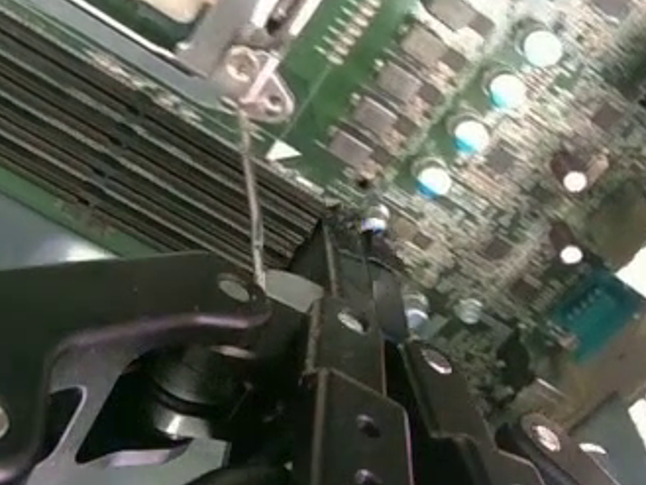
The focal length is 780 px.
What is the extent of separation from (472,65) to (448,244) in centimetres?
5.1

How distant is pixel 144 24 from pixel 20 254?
7.1 cm

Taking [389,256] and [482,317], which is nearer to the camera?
[389,256]

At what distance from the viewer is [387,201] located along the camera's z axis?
0.216m

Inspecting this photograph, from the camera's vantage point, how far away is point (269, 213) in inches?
8.52

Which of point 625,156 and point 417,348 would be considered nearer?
point 417,348

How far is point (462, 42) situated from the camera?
0.195 meters

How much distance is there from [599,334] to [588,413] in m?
0.024

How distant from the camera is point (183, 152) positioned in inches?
8.19

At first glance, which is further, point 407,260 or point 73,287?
point 407,260

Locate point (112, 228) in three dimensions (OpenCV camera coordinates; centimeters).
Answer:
(-5.9, -0.4, 21.9)

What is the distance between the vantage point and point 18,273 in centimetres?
8.9

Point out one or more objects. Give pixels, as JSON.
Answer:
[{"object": "thin bright wire locking lever", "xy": [250, 185]}]

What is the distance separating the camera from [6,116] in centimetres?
20.2

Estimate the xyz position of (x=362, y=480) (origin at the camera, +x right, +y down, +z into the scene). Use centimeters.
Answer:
(0.4, 2.5, 8.2)

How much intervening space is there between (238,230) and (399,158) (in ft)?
0.159

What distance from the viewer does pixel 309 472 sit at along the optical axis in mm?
79

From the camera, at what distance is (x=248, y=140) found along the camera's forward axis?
20.8 centimetres
